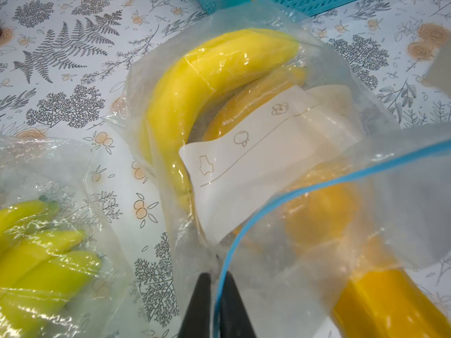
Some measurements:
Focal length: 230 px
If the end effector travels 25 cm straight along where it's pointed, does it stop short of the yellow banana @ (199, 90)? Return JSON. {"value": false}
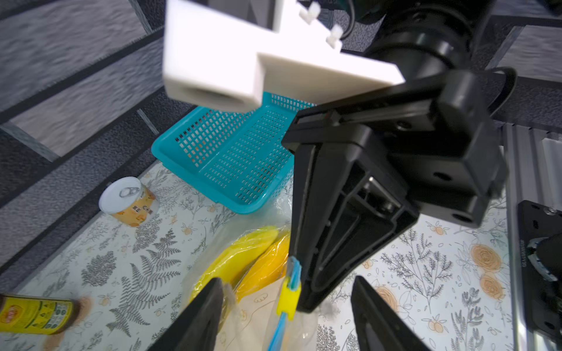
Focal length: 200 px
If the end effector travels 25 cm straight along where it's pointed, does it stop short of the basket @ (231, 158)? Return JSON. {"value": true}
